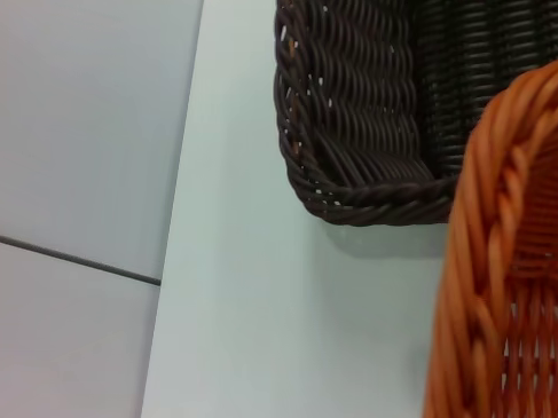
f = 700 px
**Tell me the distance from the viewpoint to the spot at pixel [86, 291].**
The spot at pixel [86, 291] lies at roughly 465 mm from the camera.

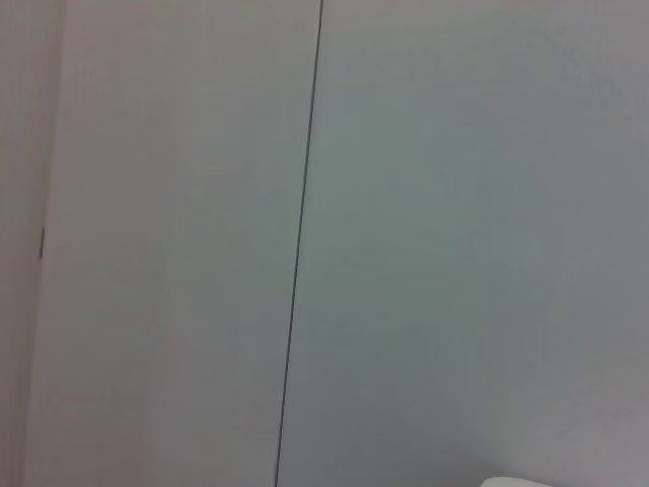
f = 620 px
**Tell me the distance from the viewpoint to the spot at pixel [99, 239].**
The spot at pixel [99, 239] lies at roughly 755 mm from the camera.

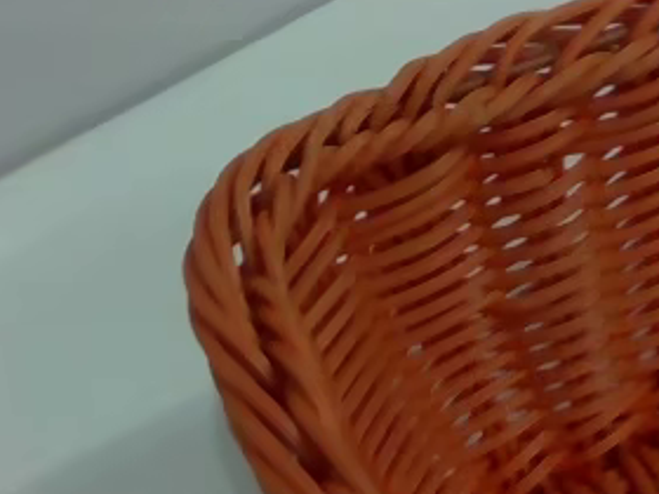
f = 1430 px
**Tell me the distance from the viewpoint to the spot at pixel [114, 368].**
The spot at pixel [114, 368] lies at roughly 398 mm from the camera.

